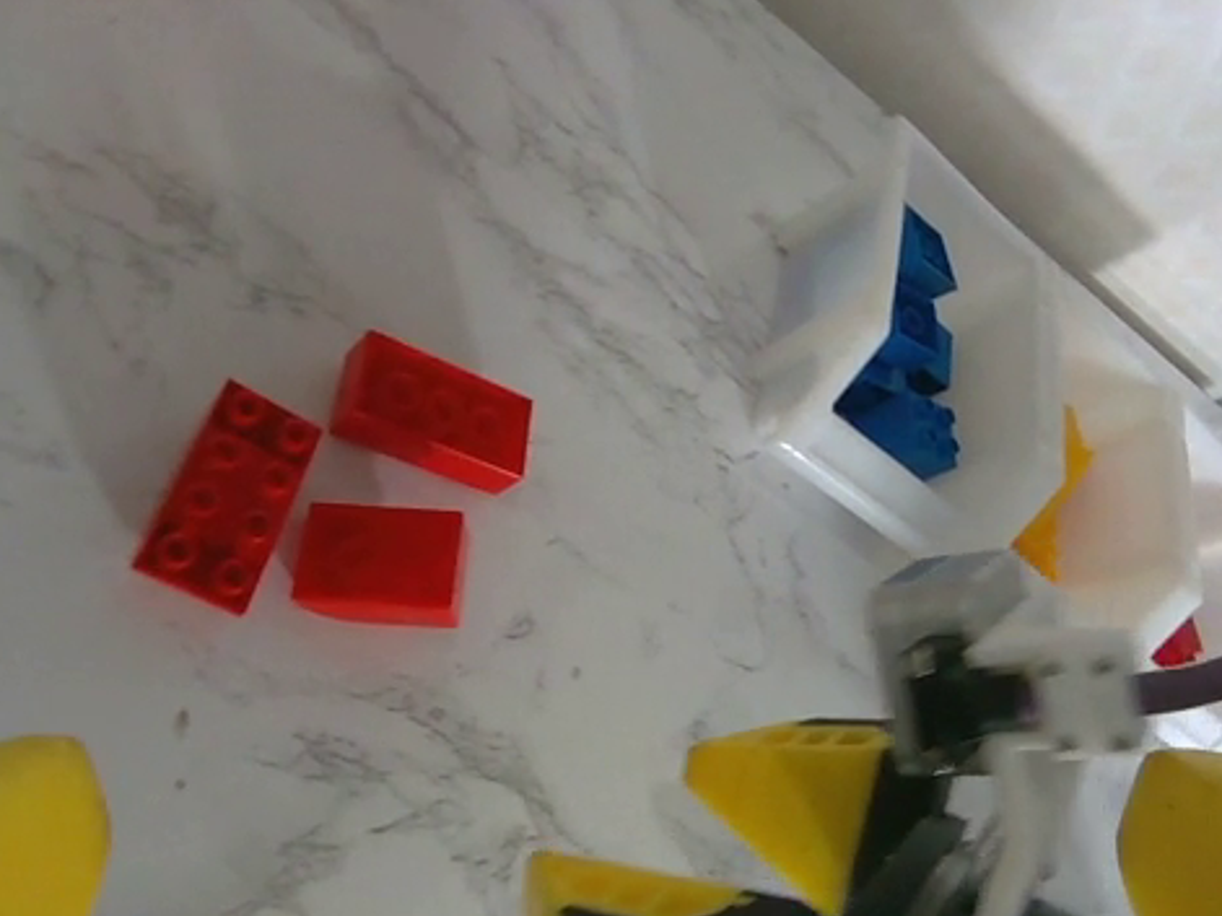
How wide is the long red lego near (216,533), so I know how far to open the claw? Around 31 mm.
Which is farther out, the blue lego near (924,260) or the long red lego near (216,533)? The blue lego.
Let me check the distance from the blue lego near (924,260) to the long red lego near (216,533). Around 340 mm.
